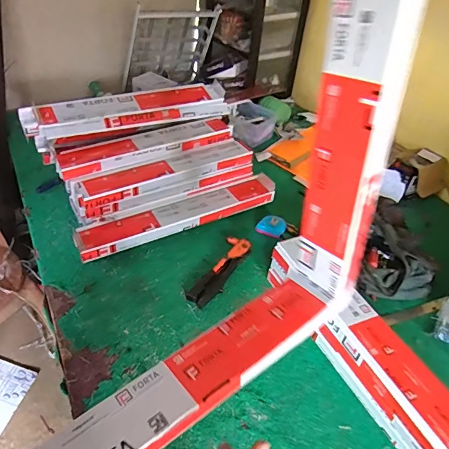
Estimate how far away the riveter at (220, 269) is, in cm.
102.0
